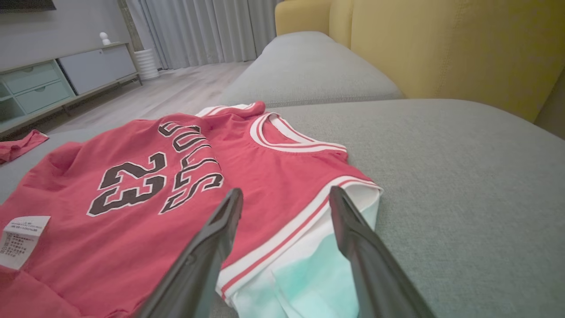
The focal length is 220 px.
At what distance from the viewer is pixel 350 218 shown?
0.082 metres

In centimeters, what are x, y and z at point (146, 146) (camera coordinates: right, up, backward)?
(-18.1, 4.0, -28.5)

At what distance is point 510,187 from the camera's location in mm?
200

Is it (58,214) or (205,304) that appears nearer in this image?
(205,304)

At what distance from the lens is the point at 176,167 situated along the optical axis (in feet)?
0.831

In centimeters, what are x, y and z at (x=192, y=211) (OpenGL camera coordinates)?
(-8.0, -3.1, -19.2)

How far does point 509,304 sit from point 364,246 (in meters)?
0.142

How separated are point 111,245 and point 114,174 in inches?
4.67

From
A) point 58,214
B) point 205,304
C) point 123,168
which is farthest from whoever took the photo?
point 123,168

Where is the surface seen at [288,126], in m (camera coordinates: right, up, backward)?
(0.008, 0.073, -0.316)

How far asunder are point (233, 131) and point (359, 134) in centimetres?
17.4

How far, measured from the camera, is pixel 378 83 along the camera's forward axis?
1.999 ft

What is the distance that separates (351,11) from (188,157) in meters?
1.605

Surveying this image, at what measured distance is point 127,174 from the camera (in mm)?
259

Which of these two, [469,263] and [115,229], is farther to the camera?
[115,229]

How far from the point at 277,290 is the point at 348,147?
190 millimetres

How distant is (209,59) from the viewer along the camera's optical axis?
342.4 cm

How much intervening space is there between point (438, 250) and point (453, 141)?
0.580 ft

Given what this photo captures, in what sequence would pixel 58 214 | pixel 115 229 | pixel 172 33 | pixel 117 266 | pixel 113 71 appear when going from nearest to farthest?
pixel 117 266 < pixel 115 229 < pixel 58 214 < pixel 113 71 < pixel 172 33

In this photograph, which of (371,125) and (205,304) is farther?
(371,125)

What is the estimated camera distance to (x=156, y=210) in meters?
0.207

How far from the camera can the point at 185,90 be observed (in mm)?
2197

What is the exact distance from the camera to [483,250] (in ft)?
0.512
